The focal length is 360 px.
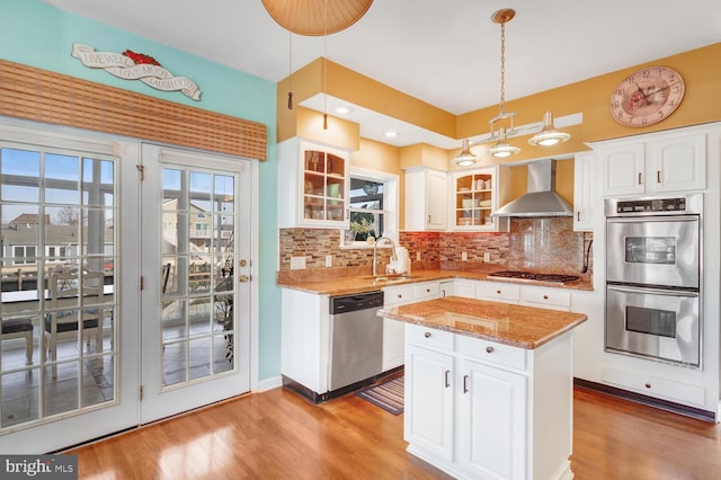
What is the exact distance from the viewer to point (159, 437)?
2467 millimetres

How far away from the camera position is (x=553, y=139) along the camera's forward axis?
6.40 ft

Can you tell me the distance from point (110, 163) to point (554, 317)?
10.1 feet

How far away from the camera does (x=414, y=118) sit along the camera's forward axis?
146 inches

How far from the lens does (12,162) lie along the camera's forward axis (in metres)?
2.17

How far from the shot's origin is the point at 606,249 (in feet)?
10.4

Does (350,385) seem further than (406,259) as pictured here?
No

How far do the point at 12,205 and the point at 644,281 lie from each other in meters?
4.60

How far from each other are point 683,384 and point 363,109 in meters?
3.46

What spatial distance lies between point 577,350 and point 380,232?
2438mm

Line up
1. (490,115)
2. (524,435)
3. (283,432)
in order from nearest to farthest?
(524,435), (283,432), (490,115)

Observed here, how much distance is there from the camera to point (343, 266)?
13.1ft

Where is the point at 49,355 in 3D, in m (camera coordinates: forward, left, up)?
(2.29, 2.00, -0.74)

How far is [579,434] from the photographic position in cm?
249

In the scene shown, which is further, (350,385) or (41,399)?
(350,385)

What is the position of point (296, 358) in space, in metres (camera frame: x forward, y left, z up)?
(3.21, 0.57, -1.07)

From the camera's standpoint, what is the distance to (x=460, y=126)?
168 inches

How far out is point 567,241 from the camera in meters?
3.96

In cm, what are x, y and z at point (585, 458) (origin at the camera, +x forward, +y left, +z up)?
(222, -140, -136)

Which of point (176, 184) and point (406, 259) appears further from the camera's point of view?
point (406, 259)

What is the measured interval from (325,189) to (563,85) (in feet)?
8.22

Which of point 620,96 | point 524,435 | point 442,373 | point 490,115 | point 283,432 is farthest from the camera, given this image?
point 490,115

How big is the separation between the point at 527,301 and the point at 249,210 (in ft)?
9.47
